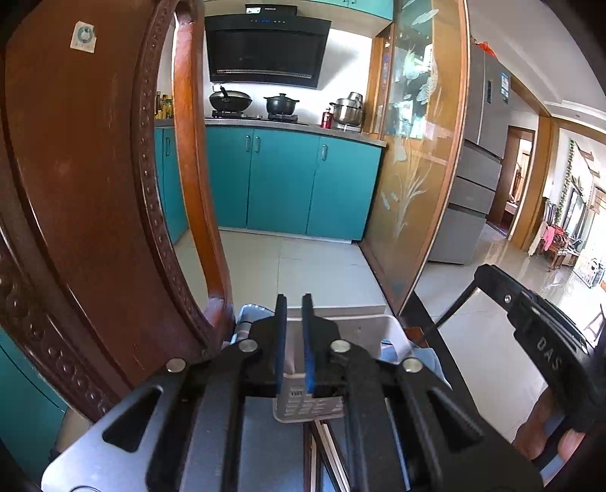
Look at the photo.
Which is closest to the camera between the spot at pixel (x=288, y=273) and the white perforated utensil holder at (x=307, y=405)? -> white perforated utensil holder at (x=307, y=405)
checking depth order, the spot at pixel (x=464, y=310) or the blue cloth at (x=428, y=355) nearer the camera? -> blue cloth at (x=428, y=355)
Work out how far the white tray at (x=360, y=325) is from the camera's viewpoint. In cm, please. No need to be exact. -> 26
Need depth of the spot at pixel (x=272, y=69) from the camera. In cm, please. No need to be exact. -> 146
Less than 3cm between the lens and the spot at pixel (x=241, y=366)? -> no
